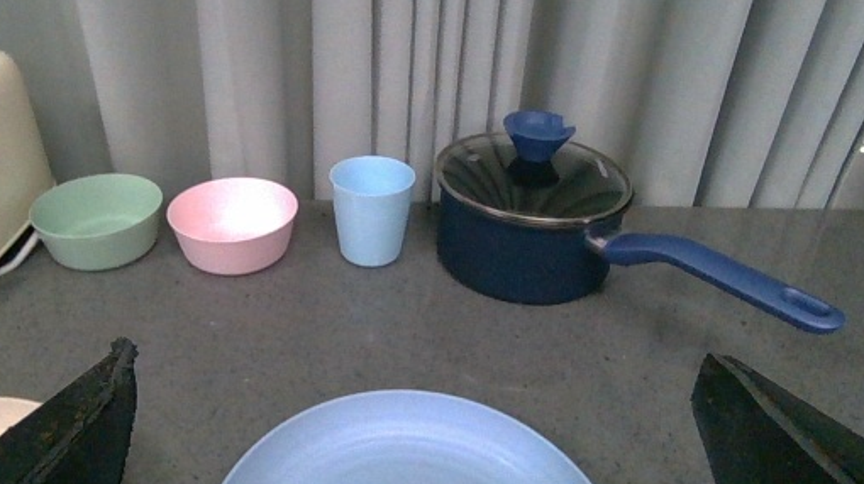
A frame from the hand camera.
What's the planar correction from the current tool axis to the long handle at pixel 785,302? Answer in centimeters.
The gripper should go 26.2 cm right and 18.5 cm down.
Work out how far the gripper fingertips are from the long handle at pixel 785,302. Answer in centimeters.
41.5 cm in a straight line.
